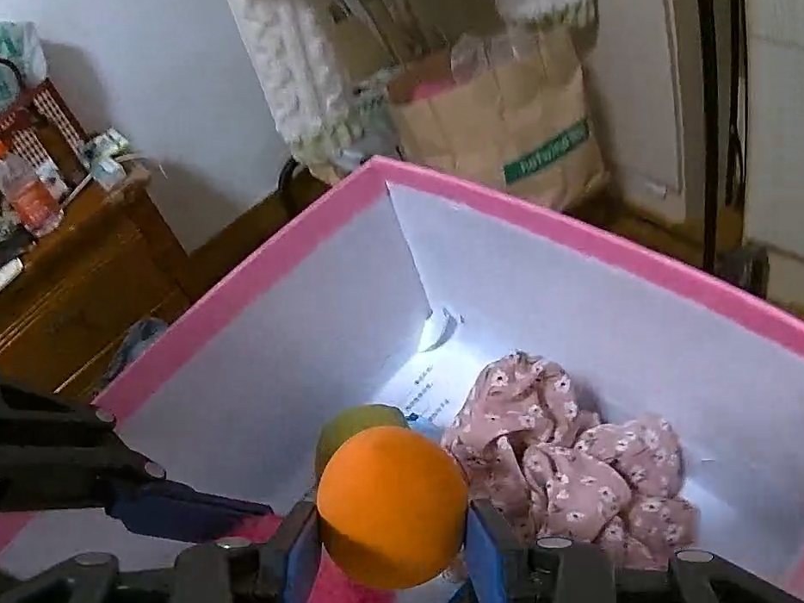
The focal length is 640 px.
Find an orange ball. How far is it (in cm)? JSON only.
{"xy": [391, 493], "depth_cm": 14.0}
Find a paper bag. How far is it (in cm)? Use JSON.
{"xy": [516, 132], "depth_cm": 90.3}
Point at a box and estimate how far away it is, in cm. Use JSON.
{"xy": [415, 276], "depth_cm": 28.6}
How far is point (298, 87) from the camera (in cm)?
77.3
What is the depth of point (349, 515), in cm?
14.0
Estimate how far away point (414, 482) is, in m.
0.141
